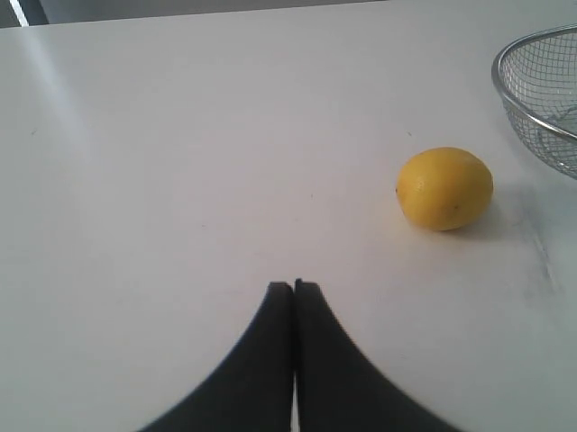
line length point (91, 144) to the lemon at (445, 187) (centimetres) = 31.5
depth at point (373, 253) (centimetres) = 29.7
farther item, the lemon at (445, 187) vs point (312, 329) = lemon at (445, 187)
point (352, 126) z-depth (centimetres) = 41.9
